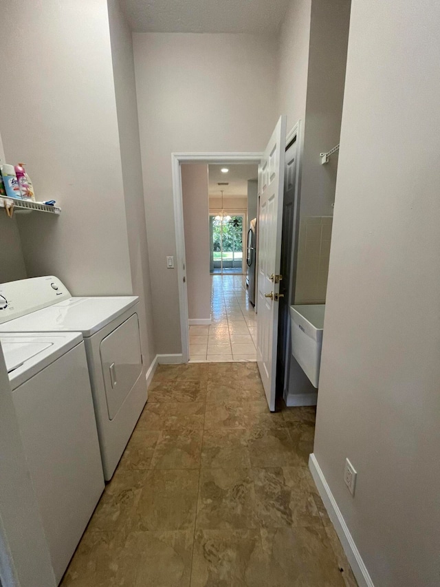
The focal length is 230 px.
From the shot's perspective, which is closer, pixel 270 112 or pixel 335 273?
pixel 335 273

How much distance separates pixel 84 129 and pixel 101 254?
858mm

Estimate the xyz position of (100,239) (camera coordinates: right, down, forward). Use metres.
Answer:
(-0.91, -0.41, 1.74)

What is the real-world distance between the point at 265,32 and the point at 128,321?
2.64 metres

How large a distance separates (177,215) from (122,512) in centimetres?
216

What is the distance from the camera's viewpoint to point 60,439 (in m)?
0.92

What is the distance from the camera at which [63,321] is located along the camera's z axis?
1244 millimetres

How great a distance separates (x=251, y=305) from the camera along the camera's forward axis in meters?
4.65

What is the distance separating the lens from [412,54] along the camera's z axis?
617mm

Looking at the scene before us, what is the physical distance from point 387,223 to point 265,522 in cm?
141

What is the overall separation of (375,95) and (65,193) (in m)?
1.88

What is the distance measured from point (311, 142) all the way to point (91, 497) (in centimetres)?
236

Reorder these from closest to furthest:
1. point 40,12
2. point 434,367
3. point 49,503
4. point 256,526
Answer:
1. point 434,367
2. point 49,503
3. point 256,526
4. point 40,12

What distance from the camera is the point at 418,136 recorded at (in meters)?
0.61

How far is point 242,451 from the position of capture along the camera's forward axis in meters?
1.48

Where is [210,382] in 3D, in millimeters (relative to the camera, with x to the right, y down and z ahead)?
(-96, 854, 2205)

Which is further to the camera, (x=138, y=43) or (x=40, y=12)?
(x=138, y=43)

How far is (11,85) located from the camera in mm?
1522

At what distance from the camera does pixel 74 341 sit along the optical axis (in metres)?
1.03

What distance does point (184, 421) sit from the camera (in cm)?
174

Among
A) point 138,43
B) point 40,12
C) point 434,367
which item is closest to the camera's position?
point 434,367

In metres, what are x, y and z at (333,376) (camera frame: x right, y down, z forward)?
(0.54, 0.39, 1.09)

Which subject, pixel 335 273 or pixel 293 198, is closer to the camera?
pixel 335 273
